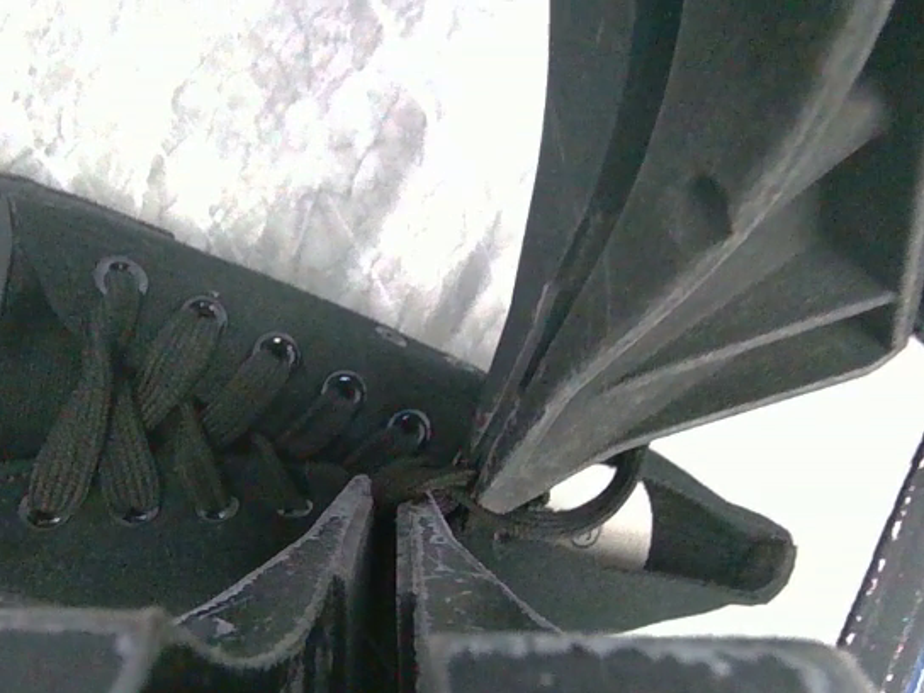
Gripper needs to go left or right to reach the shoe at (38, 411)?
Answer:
Going by the photo, left.
